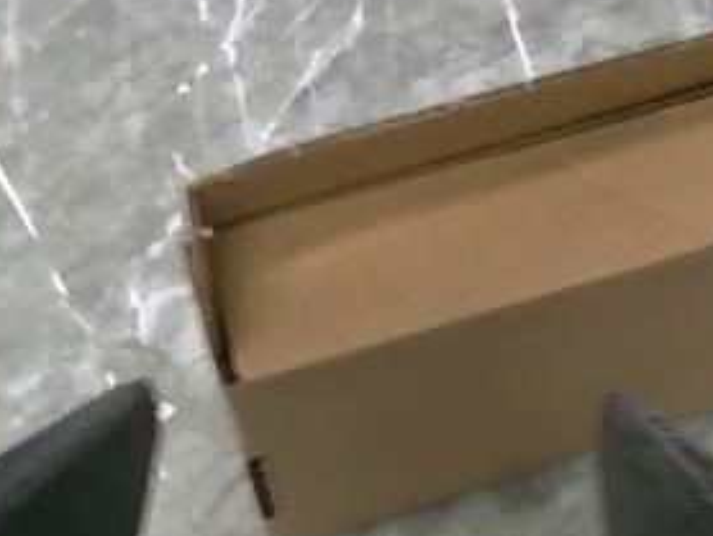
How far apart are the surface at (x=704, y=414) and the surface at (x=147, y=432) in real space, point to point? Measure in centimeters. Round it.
~21 cm
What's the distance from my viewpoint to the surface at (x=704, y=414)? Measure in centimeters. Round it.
~30 cm
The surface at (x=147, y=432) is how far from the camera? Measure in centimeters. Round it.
~14 cm
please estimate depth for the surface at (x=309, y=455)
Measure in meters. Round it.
~0.22 m
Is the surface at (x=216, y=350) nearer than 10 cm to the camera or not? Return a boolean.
false
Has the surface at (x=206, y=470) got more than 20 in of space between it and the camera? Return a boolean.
false
